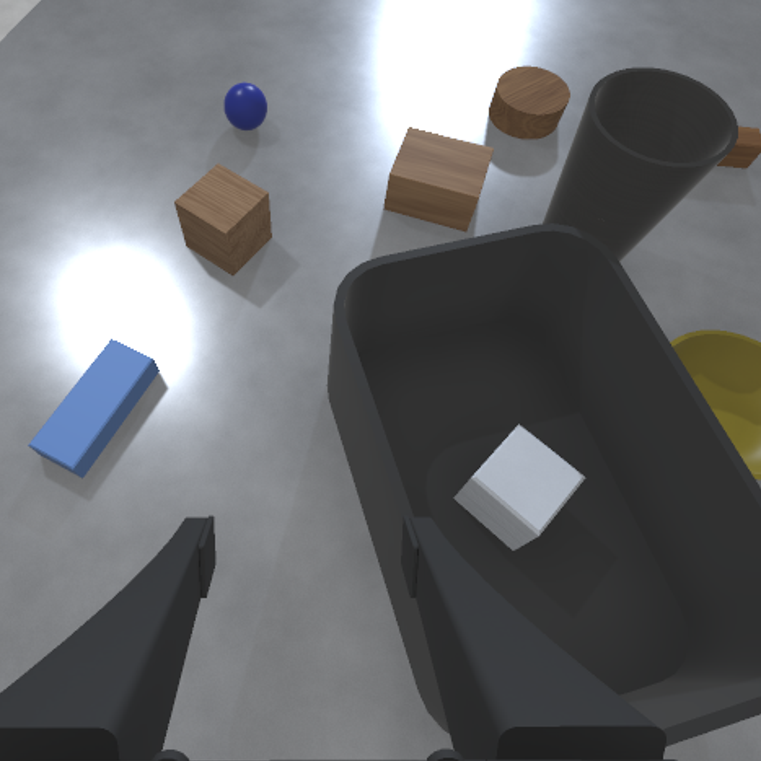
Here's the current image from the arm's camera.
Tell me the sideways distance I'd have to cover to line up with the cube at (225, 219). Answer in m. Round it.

0.05 m left

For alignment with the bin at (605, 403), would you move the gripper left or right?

Right

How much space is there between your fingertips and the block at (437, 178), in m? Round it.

~0.30 m

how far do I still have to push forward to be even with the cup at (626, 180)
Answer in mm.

~181 mm

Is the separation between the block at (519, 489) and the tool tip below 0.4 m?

Yes

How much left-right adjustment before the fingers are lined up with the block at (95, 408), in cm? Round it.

12 cm left

